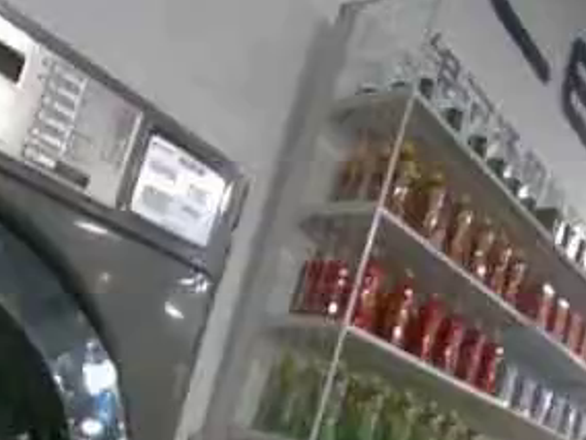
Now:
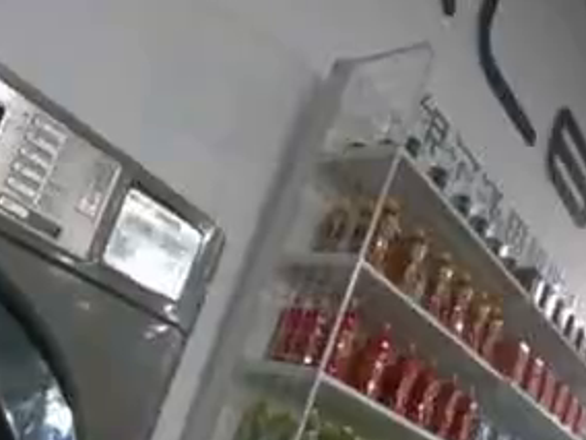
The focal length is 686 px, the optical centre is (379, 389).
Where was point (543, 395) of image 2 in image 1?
[569, 338]
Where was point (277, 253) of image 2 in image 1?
[295, 204]
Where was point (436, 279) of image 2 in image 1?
[456, 224]
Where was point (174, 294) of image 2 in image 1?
[202, 241]
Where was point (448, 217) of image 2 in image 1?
[466, 160]
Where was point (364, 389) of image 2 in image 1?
[390, 338]
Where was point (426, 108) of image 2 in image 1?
[436, 48]
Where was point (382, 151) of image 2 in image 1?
[396, 95]
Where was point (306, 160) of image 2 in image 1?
[318, 108]
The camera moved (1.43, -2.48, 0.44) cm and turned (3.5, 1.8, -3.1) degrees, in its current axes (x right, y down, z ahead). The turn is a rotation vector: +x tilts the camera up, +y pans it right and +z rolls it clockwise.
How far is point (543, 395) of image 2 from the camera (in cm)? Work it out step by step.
Same point in image 1: (569, 338)
Lens distortion: small
Without the rotation = (569, 338) rotated by (-3.5, -1.8, 3.1) degrees = (547, 390)
Shift in y = 390 - 395 = -5 px, too small to triangulate
Depth by eye ≈ 279.1 cm
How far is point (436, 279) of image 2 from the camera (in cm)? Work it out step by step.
Same point in image 1: (456, 224)
Lens distortion: small
Without the rotation = (456, 224) rotated by (-3.5, -1.8, 3.1) degrees = (441, 272)
Shift in y = 272 - 279 = -7 px, too small to triangulate
Depth by eye ≈ 220.4 cm
